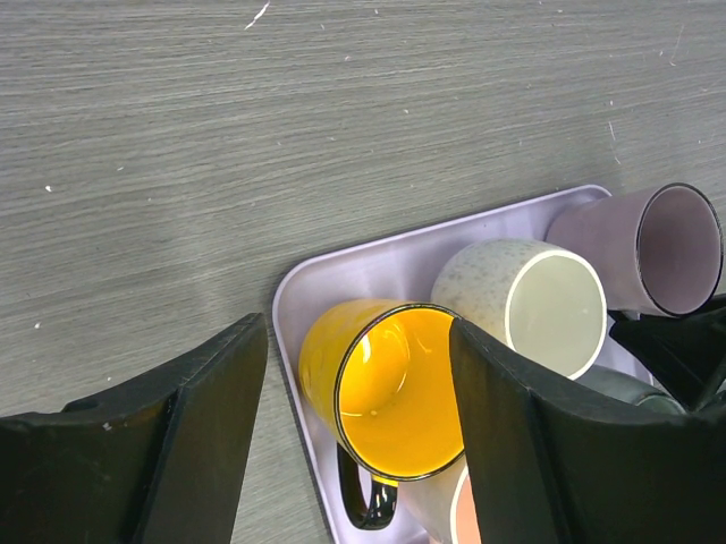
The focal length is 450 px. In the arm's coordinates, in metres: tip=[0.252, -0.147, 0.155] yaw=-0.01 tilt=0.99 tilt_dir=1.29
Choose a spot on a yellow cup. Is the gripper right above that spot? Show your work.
Yellow cup: pixel (386, 385)
Where the gripper would land: (277, 311)
Offset right in the picture ≈ 0.071 m
Offset up in the picture ≈ -0.049 m
Picture right, in the arm's axes = (cos(yaw), sin(yaw)) = (cos(-0.01), sin(-0.01)) = (1.000, -0.010)
Picture up, in the arm's axes = (-sin(yaw), cos(yaw)) = (0.010, 1.000)
Move = offset right · picture right + offset up · picture up = 0.071 · (1.000, -0.010) + (-0.049) · (0.010, 1.000) = (0.071, -0.050) m
Target = tip + move = (0.252, -0.147) + (0.071, -0.050) = (0.323, -0.197) m
Length of the move = √(0.071² + (-0.050)²) = 0.087 m
Lined up (within 0.02 m)? 0.087 ≥ 0.02, so no
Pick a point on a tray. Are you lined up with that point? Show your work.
Tray: pixel (342, 272)
Where the gripper would land: (277, 311)
Offset right in the picture ≈ 0.043 m
Offset up in the picture ≈ 0.024 m
Picture right, in the arm's axes = (cos(yaw), sin(yaw)) = (cos(-0.01), sin(-0.01)) = (1.000, -0.010)
Picture up, in the arm's axes = (-sin(yaw), cos(yaw)) = (0.010, 1.000)
Move = offset right · picture right + offset up · picture up = 0.043 · (1.000, -0.010) + 0.024 · (0.010, 1.000) = (0.043, 0.024) m
Target = tip + move = (0.252, -0.147) + (0.043, 0.024) = (0.295, -0.123) m
Length of the move = √(0.043² + 0.024²) = 0.049 m
Lined up (within 0.02 m)? 0.049 ≥ 0.02, so no
